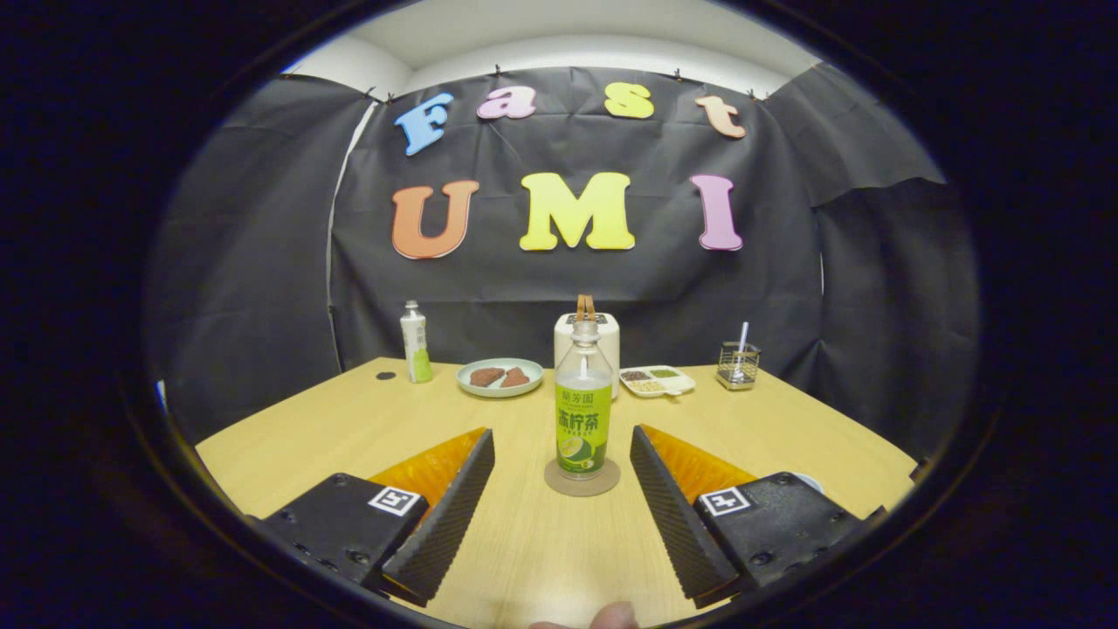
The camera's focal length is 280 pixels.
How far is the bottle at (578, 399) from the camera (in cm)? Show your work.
Actual span: about 5.7 cm
Opposite edges: (555, 399), (610, 399)
Apparent span = 610 - 555 = 55 px
Distance = focal length * actual span / apparent span = 280 * 5.7 / 55 = 29.0 cm
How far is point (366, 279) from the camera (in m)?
0.75
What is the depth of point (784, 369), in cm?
76.2
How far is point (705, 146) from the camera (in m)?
0.70
